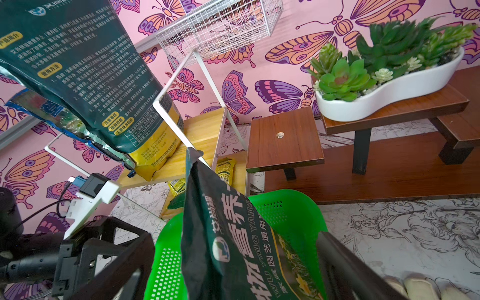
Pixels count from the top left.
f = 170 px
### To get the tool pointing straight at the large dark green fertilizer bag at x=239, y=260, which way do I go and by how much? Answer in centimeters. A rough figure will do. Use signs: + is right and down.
+0, +6

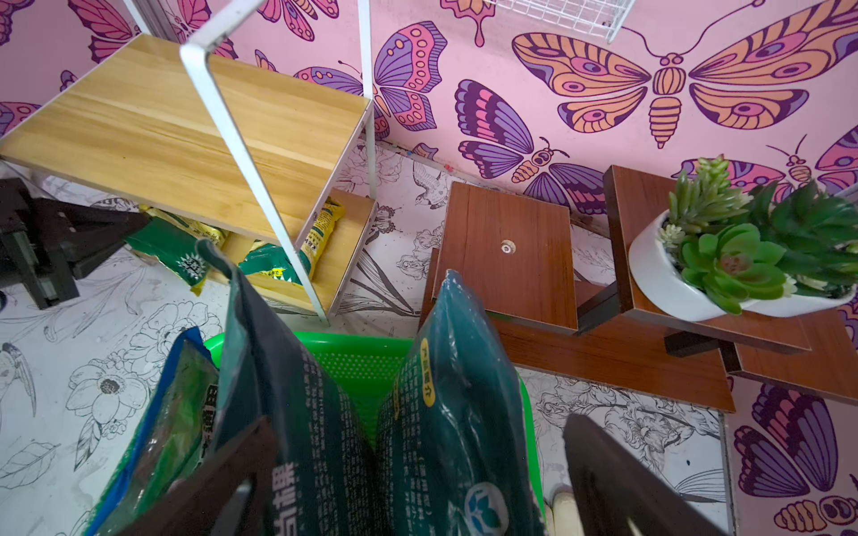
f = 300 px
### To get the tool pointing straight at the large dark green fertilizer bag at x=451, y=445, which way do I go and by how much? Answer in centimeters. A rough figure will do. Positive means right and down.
+1, +4

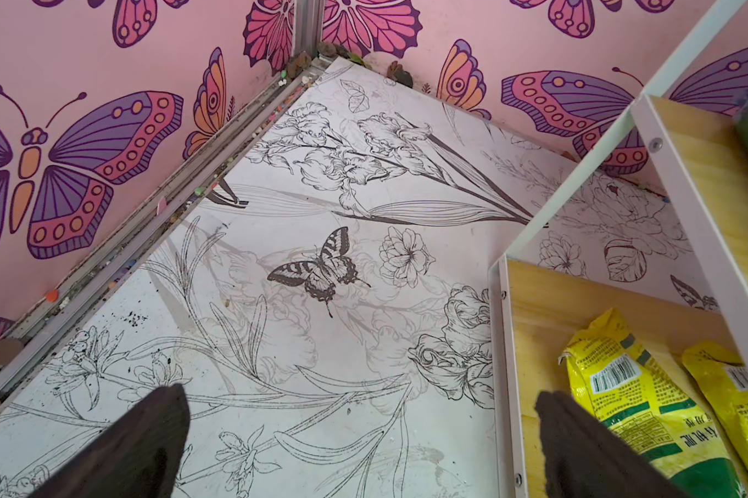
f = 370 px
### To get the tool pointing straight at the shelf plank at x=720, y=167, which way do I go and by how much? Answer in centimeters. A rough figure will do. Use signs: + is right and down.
+17, -2

